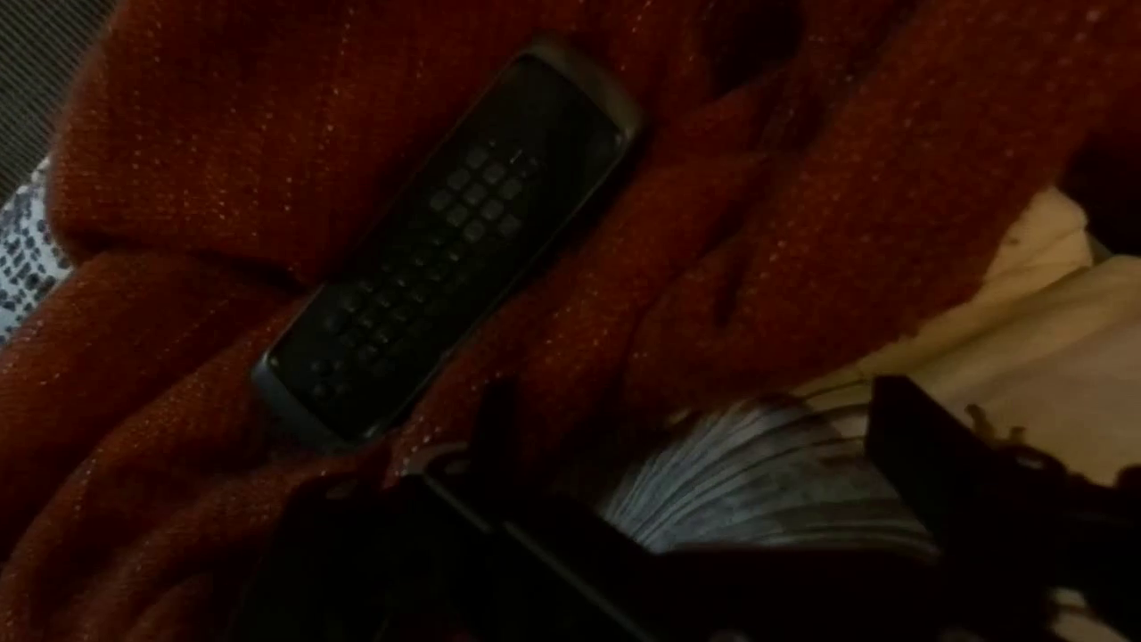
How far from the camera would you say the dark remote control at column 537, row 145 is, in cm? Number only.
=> 20.2
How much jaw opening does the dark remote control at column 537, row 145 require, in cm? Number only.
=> 4.7
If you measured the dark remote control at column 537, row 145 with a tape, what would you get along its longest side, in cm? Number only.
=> 15.3
